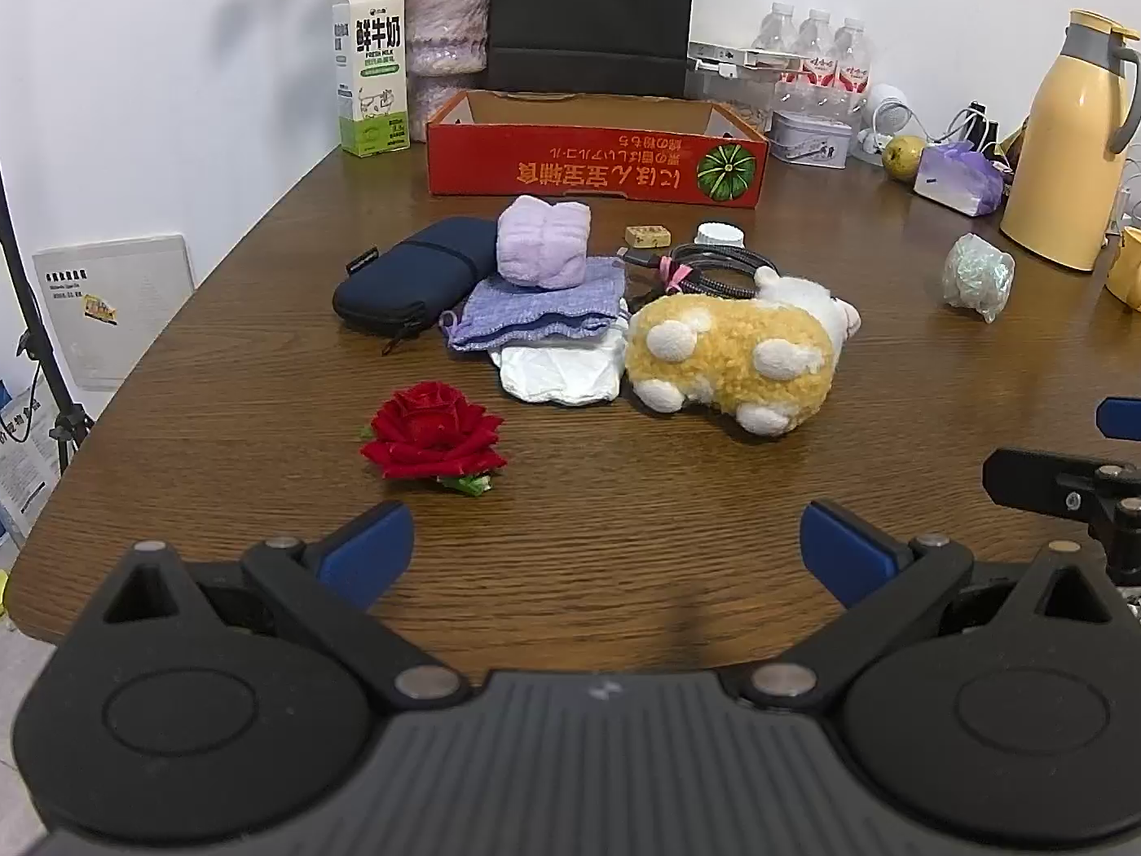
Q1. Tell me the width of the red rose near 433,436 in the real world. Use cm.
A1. roughly 5.2 centimetres

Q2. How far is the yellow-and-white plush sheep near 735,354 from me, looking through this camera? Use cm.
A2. I'd say 27.0 centimetres.

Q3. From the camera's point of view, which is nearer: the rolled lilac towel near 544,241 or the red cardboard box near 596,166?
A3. Should be the rolled lilac towel.

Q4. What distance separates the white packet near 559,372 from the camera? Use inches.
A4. Estimated at 12.0 inches.

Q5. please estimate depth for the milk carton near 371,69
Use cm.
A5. Around 62.6 centimetres.

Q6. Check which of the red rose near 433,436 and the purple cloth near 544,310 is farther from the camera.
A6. Farther: the purple cloth

